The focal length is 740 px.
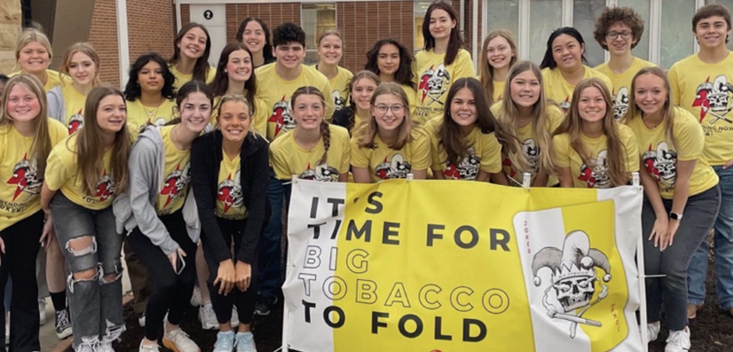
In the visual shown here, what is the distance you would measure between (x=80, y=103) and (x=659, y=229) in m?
3.73

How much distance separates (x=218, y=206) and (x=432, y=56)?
2.30 meters

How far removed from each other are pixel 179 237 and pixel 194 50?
1583 millimetres

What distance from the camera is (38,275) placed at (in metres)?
5.02

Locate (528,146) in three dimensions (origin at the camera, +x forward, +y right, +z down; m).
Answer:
(4.63, 1.01, -0.18)

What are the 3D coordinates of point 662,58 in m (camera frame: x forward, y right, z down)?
(21.88, 8.66, -3.45)

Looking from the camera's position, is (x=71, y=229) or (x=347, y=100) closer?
(x=71, y=229)

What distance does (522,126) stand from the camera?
4626 mm

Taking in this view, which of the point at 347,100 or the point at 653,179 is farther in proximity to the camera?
the point at 347,100

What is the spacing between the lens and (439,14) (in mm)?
5595

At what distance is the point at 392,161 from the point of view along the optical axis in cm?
459

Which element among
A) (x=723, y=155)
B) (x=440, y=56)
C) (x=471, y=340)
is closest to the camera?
(x=471, y=340)

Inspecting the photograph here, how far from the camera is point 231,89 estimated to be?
17.1 ft

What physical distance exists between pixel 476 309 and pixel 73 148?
2.36m

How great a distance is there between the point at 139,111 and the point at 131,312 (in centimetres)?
155

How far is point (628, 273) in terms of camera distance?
4.17 metres

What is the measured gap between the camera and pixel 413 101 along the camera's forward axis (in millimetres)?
5707

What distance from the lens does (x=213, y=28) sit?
22.2 m

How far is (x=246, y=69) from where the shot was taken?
5.10m

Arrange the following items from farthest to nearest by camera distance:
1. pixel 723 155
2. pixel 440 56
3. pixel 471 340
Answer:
pixel 440 56 → pixel 723 155 → pixel 471 340

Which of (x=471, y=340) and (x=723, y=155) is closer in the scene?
(x=471, y=340)

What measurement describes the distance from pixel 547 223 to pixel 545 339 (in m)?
0.62

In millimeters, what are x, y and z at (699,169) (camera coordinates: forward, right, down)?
(4511, 2007, -38)
